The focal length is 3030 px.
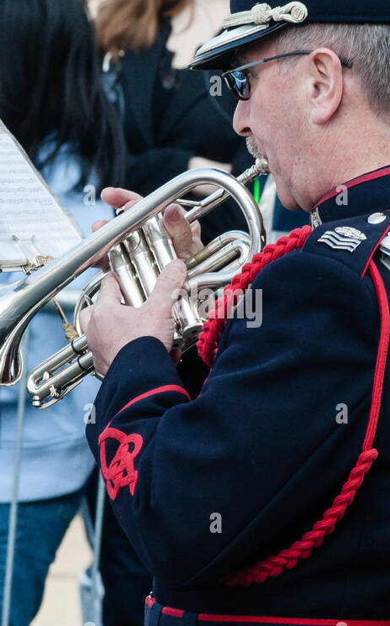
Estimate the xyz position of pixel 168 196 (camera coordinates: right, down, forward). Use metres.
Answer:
(-0.04, -0.17, 4.42)

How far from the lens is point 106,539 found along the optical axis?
865cm

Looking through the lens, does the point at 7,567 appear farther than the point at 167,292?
Yes

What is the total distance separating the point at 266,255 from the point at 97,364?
394 mm

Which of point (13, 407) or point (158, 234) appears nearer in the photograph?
point (158, 234)

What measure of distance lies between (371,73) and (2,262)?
33.2 inches

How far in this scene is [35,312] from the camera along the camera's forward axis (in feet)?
15.4

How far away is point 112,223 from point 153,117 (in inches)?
188

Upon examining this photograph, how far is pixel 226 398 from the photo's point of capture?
12.5 feet

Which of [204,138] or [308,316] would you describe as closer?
[308,316]

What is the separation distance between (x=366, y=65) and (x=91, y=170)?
440cm

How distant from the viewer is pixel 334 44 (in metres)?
4.15

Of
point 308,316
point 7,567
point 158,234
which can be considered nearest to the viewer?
point 308,316

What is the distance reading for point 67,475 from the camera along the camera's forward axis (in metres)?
8.38

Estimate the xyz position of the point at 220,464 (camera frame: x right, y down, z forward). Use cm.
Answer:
(3, 19, 378)

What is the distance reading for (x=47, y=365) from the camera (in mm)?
4767

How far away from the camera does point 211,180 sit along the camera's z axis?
14.9 ft

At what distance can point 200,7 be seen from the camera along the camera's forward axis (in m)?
9.69

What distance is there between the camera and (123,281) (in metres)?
4.55

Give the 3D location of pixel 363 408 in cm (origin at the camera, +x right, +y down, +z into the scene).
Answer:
(21, 12, 383)

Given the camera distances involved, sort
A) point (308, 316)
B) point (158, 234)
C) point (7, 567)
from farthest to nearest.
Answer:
point (7, 567)
point (158, 234)
point (308, 316)

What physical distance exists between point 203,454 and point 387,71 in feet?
2.10

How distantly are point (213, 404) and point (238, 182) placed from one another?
84cm
